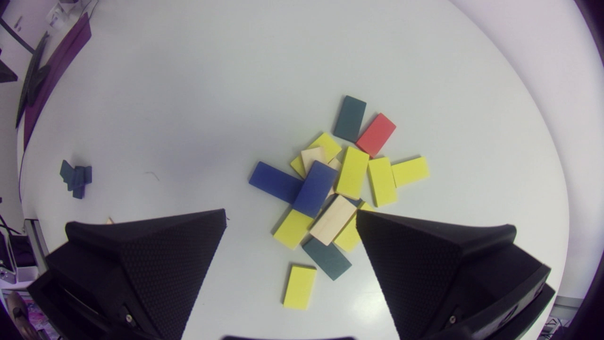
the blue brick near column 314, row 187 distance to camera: 166 millimeters
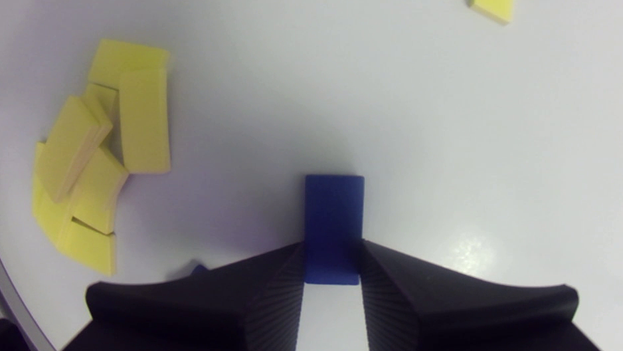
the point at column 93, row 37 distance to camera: 113 millimeters
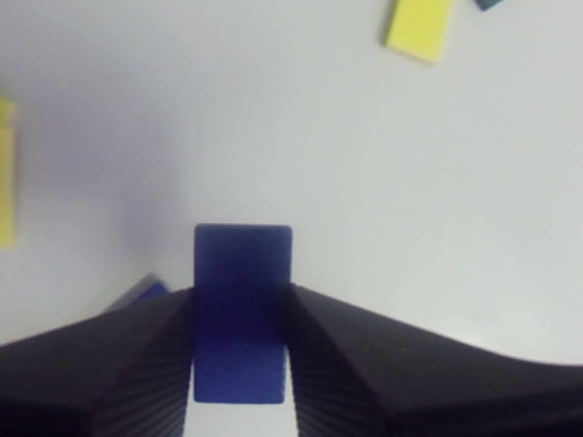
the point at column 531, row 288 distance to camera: 194 millimeters
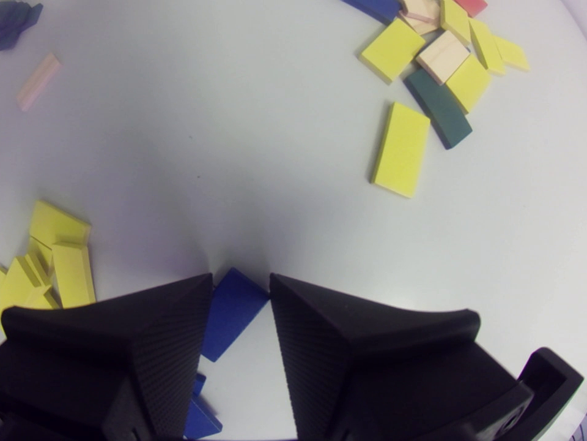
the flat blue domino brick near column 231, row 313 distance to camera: 114 millimeters
